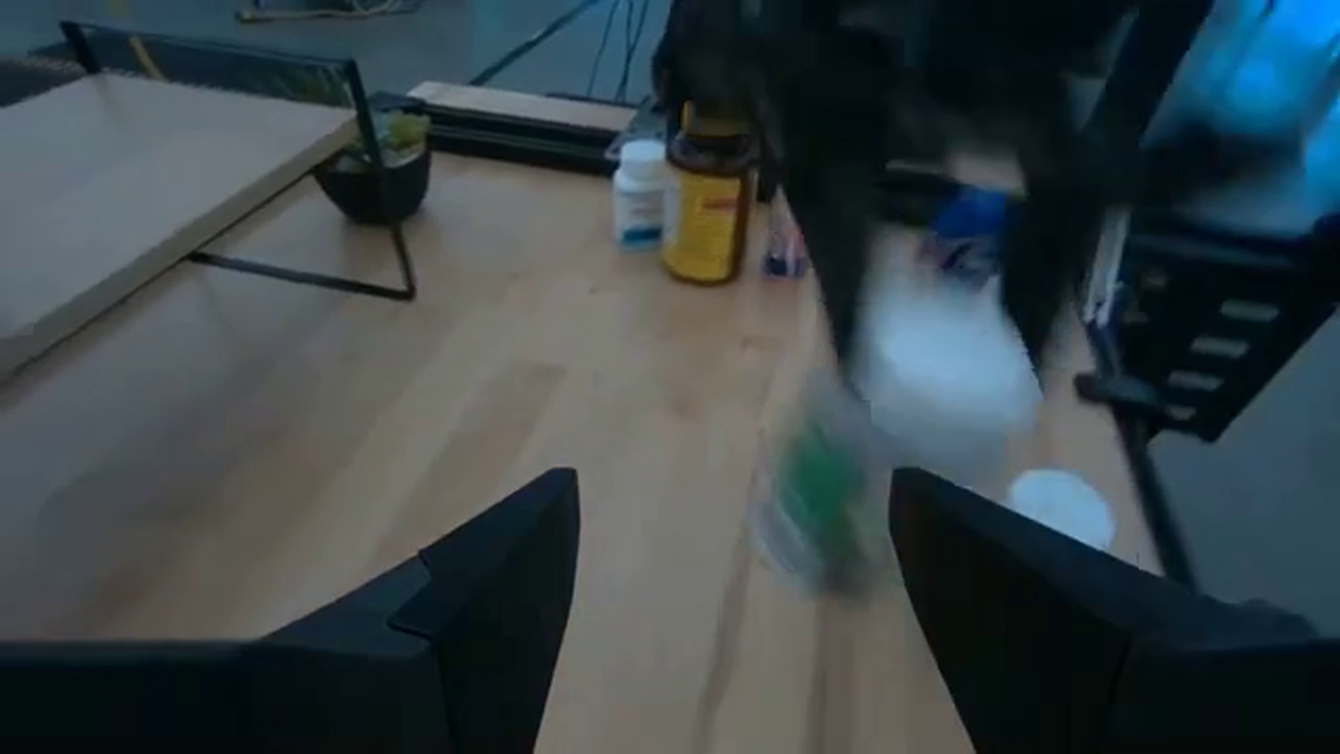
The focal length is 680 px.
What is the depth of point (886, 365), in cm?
20.3
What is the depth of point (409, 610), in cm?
6.3
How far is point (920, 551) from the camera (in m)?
0.096
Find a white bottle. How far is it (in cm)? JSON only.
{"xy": [639, 176], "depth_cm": 54.8}
